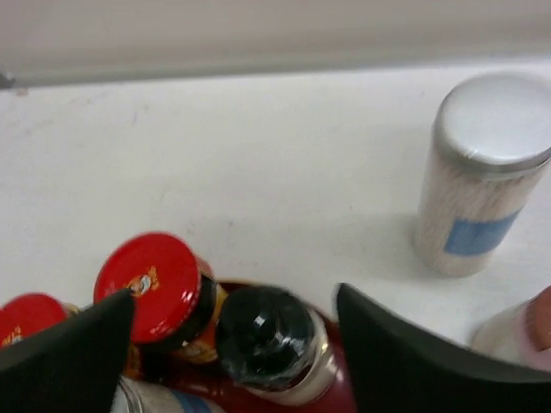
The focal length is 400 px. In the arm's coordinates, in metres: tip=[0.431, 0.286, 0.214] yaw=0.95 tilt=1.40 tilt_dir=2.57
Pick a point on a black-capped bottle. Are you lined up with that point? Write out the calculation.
Black-capped bottle: pixel (271, 335)
Going straight down, the gripper lands at: (269, 333)
Gap right in the image ≈ -0.001 m
Gap up in the image ≈ 0.001 m
Image right, in the arm's axes = (cos(yaw), sin(yaw)) = (cos(0.95), sin(0.95)) = (0.582, 0.813)
Image up, in the arm's axes = (-sin(yaw), cos(yaw)) = (-0.813, 0.582)
Move = gap right × image right + gap up × image up = -0.001 × (0.582, 0.813) + 0.001 × (-0.813, 0.582) = (-0.001, 0.000) m
New position = tip + move = (0.431, 0.286) + (-0.001, 0.000) = (0.430, 0.286) m
Distance to move = √((-0.001)² + 0.000²) = 0.001 m
Lined up (within 0.02 m)? 0.001 < 0.02, so yes
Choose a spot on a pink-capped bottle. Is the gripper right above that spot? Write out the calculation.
Pink-capped bottle: pixel (543, 324)
Going straight down, the gripper lands at: (269, 333)
Gap right in the image ≈ 0.128 m
Gap up in the image ≈ 0.000 m
Image right, in the arm's axes = (cos(yaw), sin(yaw)) = (cos(0.95), sin(0.95)) = (0.582, 0.813)
Image up, in the arm's axes = (-sin(yaw), cos(yaw)) = (-0.813, 0.582)
Move = gap right × image right + gap up × image up = 0.128 × (0.582, 0.813) + 0.000 × (-0.813, 0.582) = (0.074, 0.104) m
New position = tip + move = (0.431, 0.286) + (0.074, 0.104) = (0.505, 0.390) m
Distance to move = √(0.074² + 0.104²) = 0.128 m
Lined up (within 0.02 m)? 0.128 ≥ 0.02, so no
